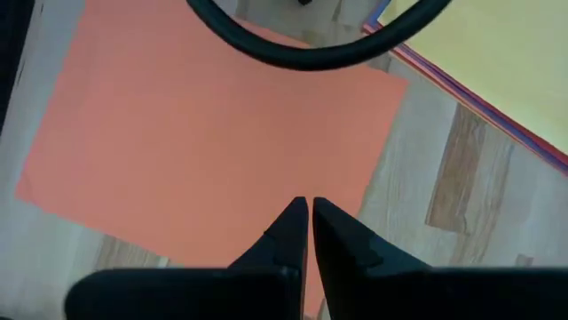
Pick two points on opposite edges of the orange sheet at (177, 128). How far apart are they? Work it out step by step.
Actual size ≈ 30.5 cm
Endpoints: (56, 83), (361, 197)
Apparent size = √((361 - 56)² + (197 - 83)²) = 326 px
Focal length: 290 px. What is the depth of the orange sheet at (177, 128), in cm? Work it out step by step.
Depth = focal length × actual size / apparent size = 290 × 30.5 / 326 = 27.1 cm
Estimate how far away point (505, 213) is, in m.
0.260
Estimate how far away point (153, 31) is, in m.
0.266
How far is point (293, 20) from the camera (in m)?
0.264
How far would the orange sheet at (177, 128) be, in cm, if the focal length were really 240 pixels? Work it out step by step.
Depth = focal length × actual size / apparent size = 240 × 30.5 / 326 = 22.5 cm
